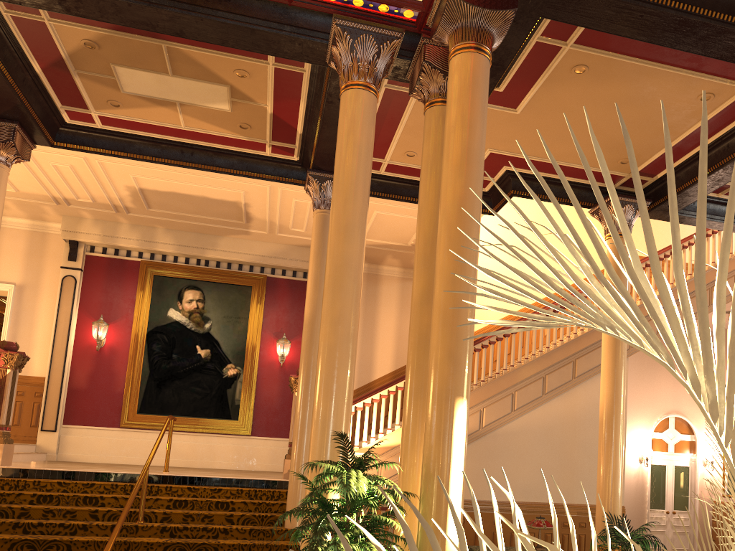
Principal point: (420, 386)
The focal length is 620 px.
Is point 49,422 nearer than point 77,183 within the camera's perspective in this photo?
No

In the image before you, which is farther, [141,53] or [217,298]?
[217,298]

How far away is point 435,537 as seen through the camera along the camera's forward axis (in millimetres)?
522

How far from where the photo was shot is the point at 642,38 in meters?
5.72

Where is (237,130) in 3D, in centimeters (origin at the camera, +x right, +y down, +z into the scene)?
(-246, -345, 838)

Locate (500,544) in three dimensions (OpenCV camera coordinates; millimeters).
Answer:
(75, 137, 543)

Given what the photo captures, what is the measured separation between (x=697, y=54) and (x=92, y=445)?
1185 centimetres

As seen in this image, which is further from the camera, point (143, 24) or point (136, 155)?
point (136, 155)

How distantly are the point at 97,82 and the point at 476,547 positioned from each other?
743 cm

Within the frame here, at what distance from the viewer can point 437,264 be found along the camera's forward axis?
5069 mm

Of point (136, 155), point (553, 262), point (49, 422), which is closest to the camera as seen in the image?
point (136, 155)

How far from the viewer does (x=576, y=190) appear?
9420 mm

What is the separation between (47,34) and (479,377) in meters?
10.3

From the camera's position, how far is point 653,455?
51.6 ft

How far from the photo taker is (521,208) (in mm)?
15375

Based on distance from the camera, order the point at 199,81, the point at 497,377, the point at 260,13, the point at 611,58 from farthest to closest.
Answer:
the point at 497,377 > the point at 199,81 > the point at 611,58 > the point at 260,13

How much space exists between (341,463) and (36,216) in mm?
11006

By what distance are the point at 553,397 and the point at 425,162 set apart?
5.97 m

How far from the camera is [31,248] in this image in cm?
1263

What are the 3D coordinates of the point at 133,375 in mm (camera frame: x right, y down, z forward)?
(-5706, -223, 12585)

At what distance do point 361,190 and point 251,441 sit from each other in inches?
332

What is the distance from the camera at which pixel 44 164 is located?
10.0m

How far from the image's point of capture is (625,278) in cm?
903
